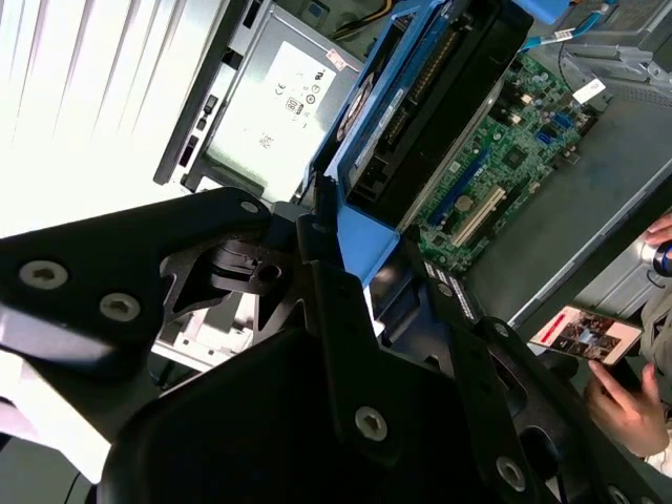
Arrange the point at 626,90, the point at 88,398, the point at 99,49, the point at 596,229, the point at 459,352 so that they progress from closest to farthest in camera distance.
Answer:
the point at 88,398
the point at 459,352
the point at 596,229
the point at 626,90
the point at 99,49

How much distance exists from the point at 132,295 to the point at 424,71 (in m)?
0.112

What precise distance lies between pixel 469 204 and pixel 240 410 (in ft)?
1.514

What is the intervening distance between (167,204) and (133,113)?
0.438 metres

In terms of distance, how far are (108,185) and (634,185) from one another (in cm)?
55.1

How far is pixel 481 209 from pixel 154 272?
18.03 inches

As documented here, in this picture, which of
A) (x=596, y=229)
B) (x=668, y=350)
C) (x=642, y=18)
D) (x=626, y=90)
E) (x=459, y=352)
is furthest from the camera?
(x=668, y=350)

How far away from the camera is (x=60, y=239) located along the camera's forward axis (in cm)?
7.3

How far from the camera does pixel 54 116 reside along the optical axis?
46.4 centimetres

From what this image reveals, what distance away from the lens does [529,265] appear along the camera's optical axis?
420mm

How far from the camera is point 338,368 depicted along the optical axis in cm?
7.2

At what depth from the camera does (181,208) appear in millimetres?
95

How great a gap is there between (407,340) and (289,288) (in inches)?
1.46

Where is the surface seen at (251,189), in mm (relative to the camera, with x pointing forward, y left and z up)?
(337, 67, 49)

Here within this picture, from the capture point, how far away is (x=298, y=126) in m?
0.314

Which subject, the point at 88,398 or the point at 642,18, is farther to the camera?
the point at 642,18

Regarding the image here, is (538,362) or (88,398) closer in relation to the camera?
(88,398)

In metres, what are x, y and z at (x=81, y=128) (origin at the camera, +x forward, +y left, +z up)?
(0.471, 0.290, 0.139)

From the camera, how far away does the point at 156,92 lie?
45.2 cm

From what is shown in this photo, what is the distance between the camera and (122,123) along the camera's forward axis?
46.7 centimetres

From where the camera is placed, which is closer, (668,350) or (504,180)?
(504,180)

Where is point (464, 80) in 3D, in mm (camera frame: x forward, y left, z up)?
(133, -42, 55)

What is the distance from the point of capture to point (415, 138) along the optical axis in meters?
0.141
